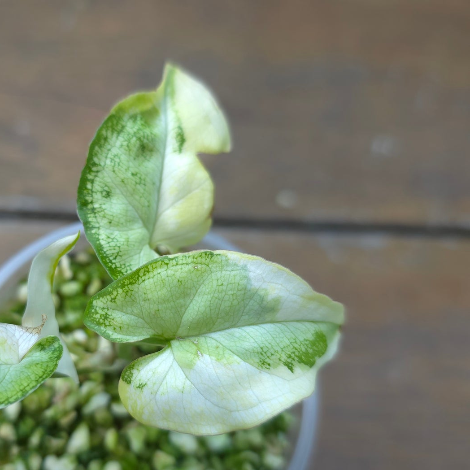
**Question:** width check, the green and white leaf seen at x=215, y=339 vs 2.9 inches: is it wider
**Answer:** no

